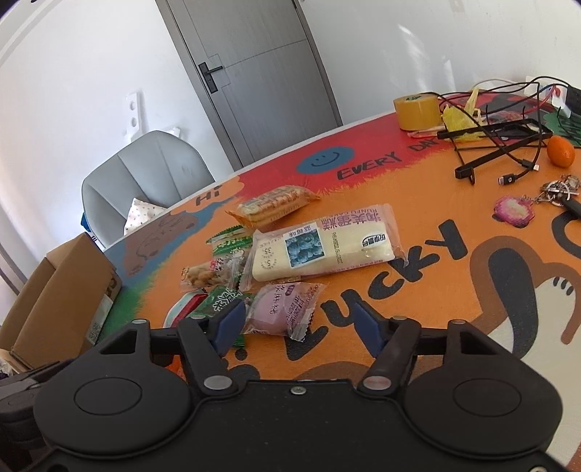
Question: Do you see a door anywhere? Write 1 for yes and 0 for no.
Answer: 1

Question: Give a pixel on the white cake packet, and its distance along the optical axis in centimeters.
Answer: (323,247), 21.0 centimetres

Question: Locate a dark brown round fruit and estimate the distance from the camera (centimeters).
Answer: Can't see any dark brown round fruit.

